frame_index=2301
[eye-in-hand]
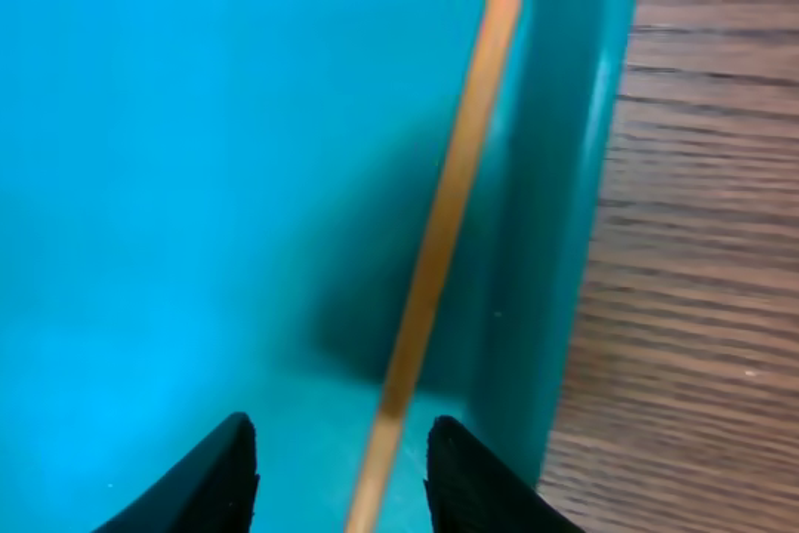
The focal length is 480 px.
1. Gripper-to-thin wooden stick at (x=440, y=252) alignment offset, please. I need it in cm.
2.3 centimeters right / 2.7 centimeters up.
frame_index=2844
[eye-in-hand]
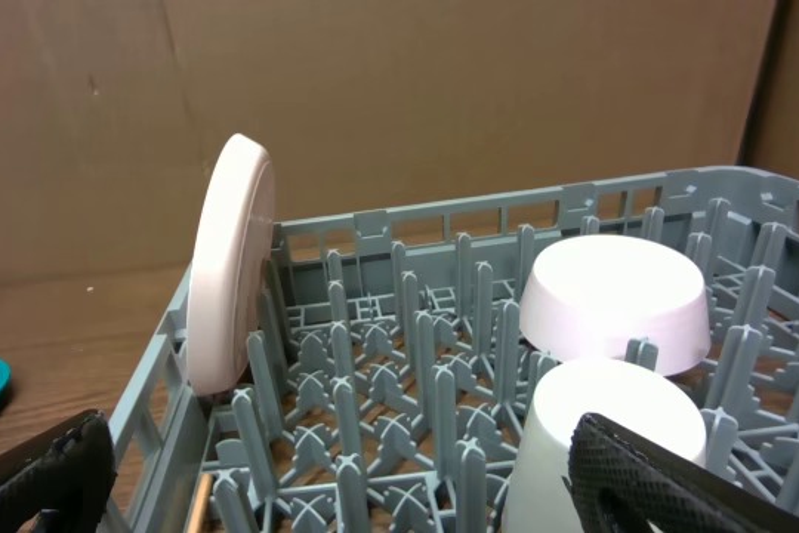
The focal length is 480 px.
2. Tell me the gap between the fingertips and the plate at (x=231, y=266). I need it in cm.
18.0 centimeters.
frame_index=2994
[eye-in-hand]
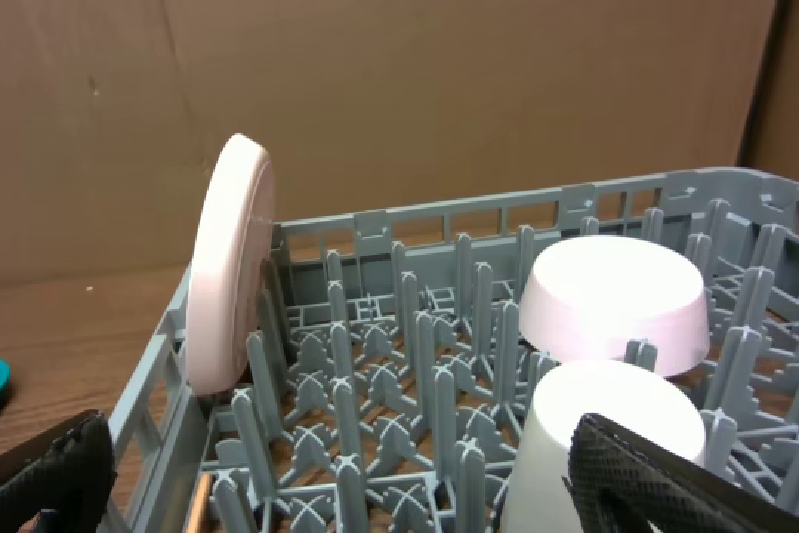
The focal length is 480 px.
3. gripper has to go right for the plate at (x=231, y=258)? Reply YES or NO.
NO.
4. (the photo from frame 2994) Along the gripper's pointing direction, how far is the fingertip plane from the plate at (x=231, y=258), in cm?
16.7 centimeters.
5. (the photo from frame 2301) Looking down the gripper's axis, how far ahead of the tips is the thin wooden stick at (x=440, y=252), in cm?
3.1 centimeters.
